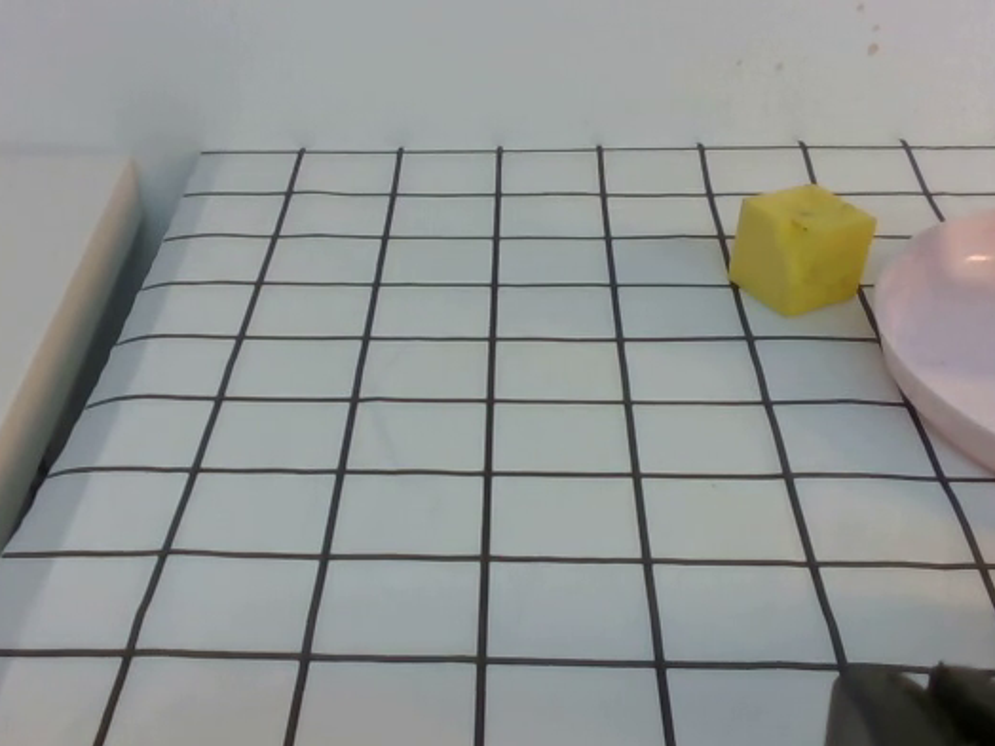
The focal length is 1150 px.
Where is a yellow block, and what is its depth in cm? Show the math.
Position in the image: (800, 249)
Edges: (781, 315), (817, 185)
Apparent size = sqrt((817 - 781)^2 + (315 - 185)^2) = 135 px
Actual size: about 6.1 cm
Distance = focal length * actual size / apparent size = 1150 * 6.1 / 135 = 52.0 cm
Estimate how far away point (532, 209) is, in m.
0.602
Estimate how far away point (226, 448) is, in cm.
45.4
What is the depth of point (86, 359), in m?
0.559
